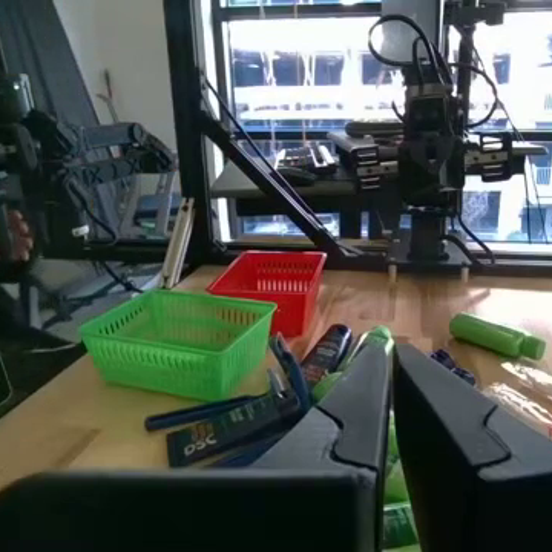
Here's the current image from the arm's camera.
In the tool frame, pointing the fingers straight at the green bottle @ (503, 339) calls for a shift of 15 cm to the right and 18 cm down.
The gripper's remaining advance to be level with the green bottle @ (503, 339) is 35 cm.
